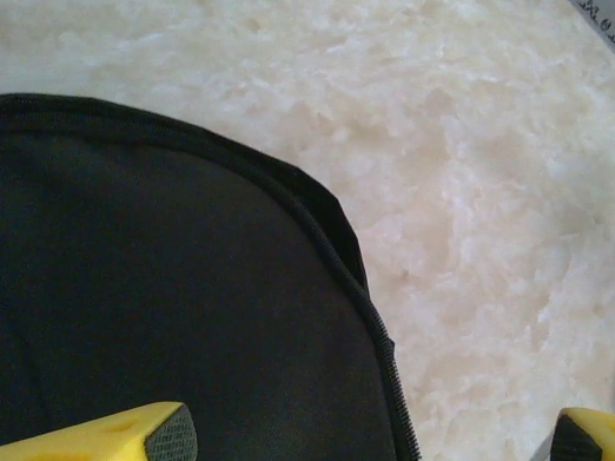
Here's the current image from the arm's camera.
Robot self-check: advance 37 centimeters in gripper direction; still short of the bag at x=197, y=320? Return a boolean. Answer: false
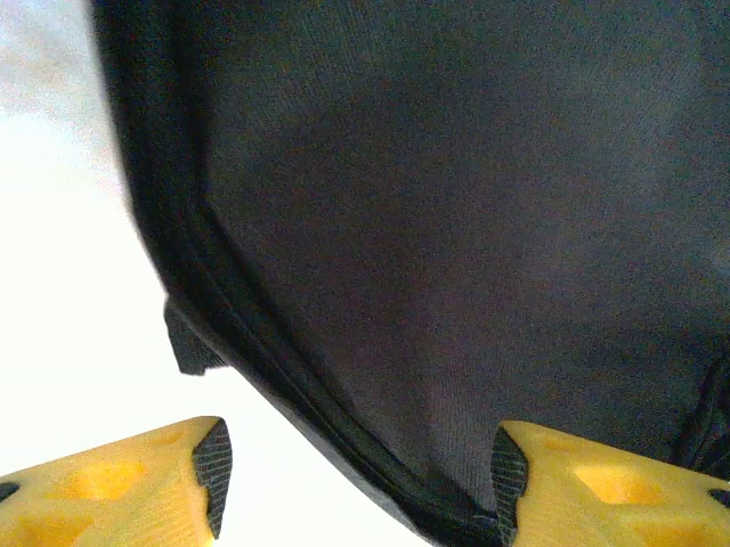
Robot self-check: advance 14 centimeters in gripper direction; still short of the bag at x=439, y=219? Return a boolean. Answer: false
